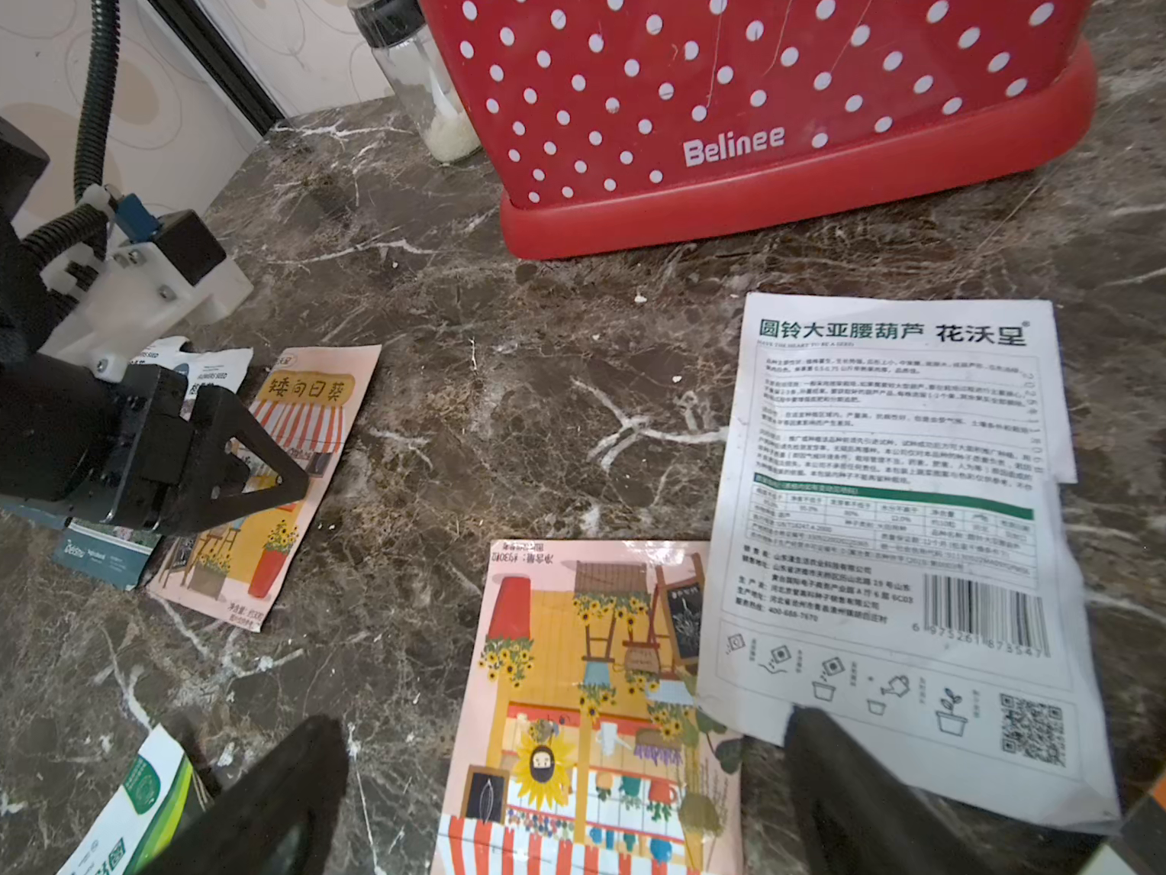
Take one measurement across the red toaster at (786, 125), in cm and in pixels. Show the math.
Physical size ≈ 26.1 cm
Endpoints: (473, 125), (1088, 125)
Size in pixels = 1088 - 473 = 615 px
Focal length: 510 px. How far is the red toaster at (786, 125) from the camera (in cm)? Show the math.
Distance = focal length × physical size / size in pixels = 510 × 26.1 / 615 = 21.6 cm
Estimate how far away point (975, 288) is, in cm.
21.5
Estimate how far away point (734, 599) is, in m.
0.19
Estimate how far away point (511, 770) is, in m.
0.19
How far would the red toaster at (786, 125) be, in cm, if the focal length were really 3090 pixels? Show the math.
Distance = focal length × physical size / size in pixels = 3090 × 26.1 / 615 = 131.1 cm
